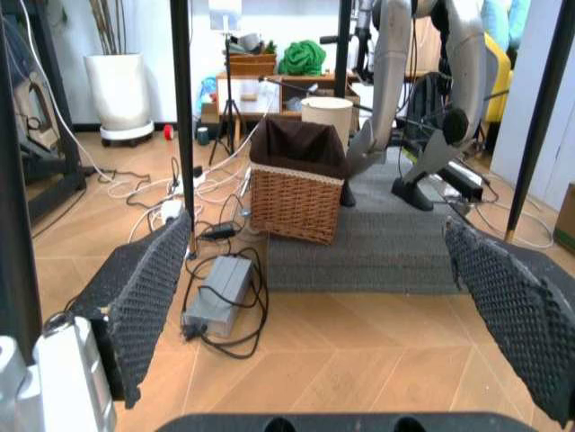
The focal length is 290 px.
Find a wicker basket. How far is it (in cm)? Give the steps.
Location: (294, 202)
Endpoints: (252, 195), (337, 212)
Span in pixels = √((337 − 252)² + (212 − 195)²) = 87 px
Real span ≈ 28.3 cm
Distance = focal length × real span / span in pixels = 290 × 28.3 / 87 = 94.3 cm
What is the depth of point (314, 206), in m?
0.946
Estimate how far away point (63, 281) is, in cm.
101.7
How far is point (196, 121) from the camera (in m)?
2.349
